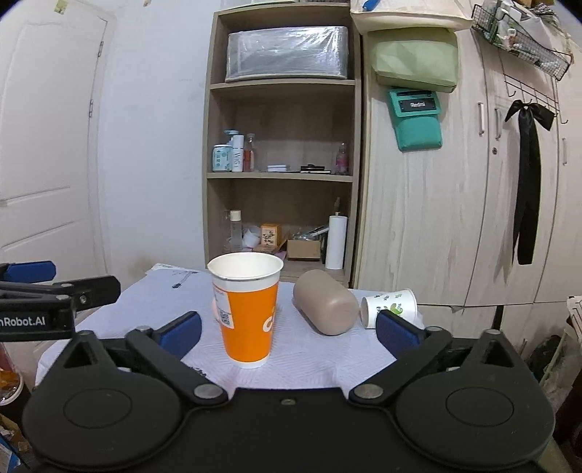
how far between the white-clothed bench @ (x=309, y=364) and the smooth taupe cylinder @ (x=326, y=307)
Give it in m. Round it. 0.09 meters
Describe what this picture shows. A robot gripper reaches toward a table with a few objects on it, in a room with a shelf unit, a door and pale cupboards.
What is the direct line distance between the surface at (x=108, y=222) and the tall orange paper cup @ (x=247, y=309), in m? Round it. 1.42 meters
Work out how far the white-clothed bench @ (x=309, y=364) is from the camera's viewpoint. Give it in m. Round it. 0.33 meters
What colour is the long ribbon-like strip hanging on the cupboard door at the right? The hanging strip is black.
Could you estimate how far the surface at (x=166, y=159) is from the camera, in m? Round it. 1.16 meters
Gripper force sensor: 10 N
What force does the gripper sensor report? 10 N
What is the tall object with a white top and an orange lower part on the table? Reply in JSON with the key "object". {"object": "cup"}
